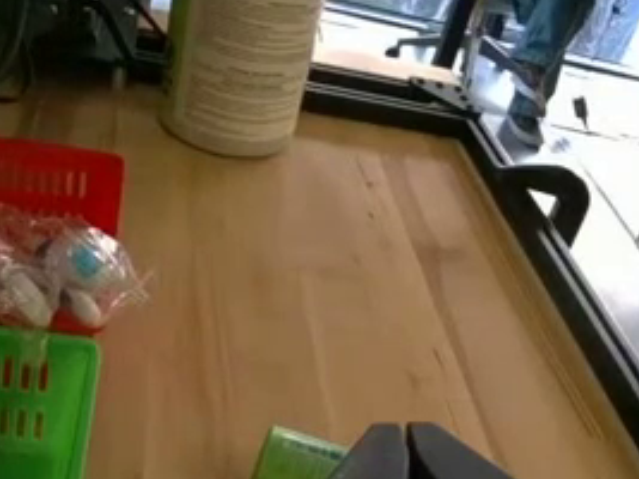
Judging by depth only, is point x=611, y=46 nearer to the viewer than point x=465, y=154? Answer: no
Is it the case that point x=628, y=293 is closer to the camera than point x=510, y=286? Answer: no
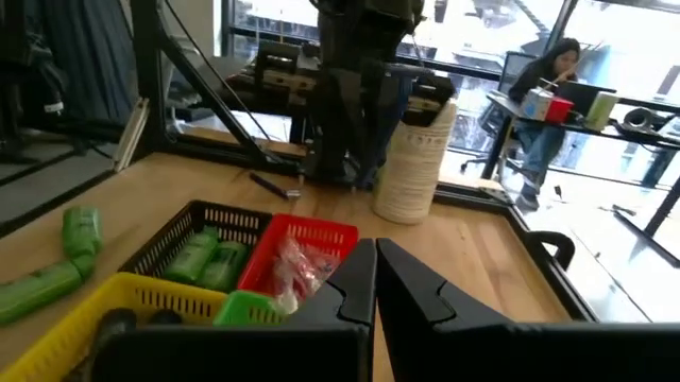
Judging by depth only, is point x=78, y=185 nearer to the viewer than point x=189, y=177? Answer: yes
Is it the case that point x=118, y=121 is closer to the camera than point x=346, y=203? Answer: no
